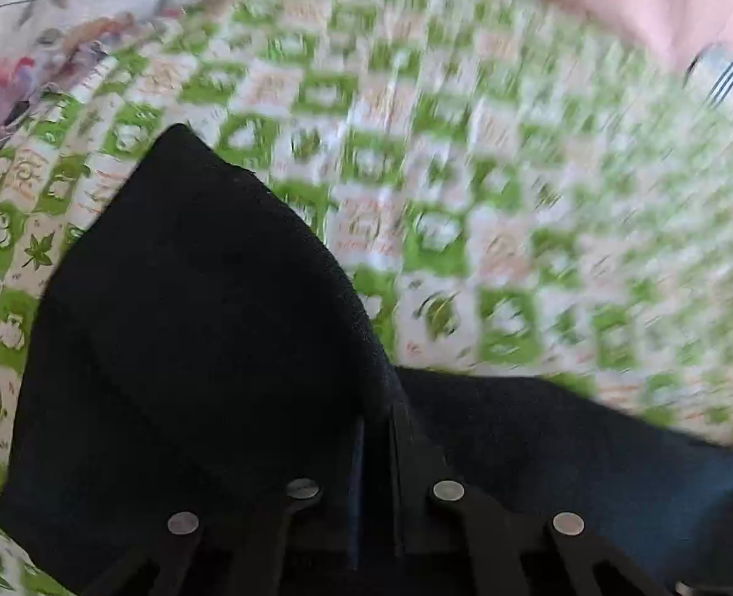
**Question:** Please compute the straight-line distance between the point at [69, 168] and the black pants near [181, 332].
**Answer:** 15.8 cm.

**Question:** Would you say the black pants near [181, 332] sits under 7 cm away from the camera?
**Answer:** No.

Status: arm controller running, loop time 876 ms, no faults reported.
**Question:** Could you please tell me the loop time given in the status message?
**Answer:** 876 ms

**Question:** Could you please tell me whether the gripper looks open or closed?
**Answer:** Nearly or fully closed

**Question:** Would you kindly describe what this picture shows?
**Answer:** A dark gripper is at a piece of black fabric lying on a green-and-white checked cloth with small printed pictures.

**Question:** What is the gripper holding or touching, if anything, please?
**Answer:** Dark fabric, it appears

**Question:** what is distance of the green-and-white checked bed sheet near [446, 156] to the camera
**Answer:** 23.5 cm.

